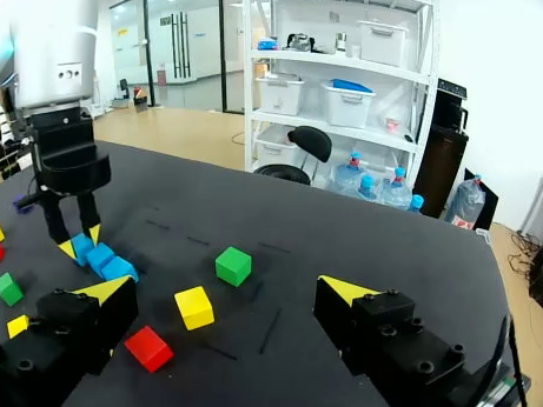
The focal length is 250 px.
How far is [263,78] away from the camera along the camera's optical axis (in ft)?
4.606

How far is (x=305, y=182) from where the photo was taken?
125.6 cm

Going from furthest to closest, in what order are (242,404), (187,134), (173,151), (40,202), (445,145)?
1. (187,134)
2. (173,151)
3. (445,145)
4. (40,202)
5. (242,404)

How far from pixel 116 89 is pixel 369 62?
4.390 m

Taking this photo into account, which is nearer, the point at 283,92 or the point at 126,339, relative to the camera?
the point at 126,339

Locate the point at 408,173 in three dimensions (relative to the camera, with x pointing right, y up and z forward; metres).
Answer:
(0.868, 0.175, 1.394)

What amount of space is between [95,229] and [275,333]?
0.855 ft

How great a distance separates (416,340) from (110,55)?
5.054 m

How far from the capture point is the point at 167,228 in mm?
347

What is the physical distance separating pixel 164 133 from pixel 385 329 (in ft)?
10.188

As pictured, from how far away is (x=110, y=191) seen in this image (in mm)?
414

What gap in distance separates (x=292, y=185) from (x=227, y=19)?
10.805 feet

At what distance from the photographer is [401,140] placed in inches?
51.26

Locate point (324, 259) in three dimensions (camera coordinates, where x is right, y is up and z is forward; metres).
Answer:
(0.072, -0.075, 0.323)

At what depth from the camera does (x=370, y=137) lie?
53.75 inches

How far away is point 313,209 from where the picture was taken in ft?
1.356

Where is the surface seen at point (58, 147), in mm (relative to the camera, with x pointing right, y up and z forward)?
(-206, 54, 173)

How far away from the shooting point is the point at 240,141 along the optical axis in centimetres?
261.2

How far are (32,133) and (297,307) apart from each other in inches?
13.45

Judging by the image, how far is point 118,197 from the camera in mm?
401

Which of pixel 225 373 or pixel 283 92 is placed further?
pixel 283 92

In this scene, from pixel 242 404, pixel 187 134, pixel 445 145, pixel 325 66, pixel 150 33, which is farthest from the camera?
pixel 150 33

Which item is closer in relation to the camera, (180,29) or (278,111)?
(278,111)
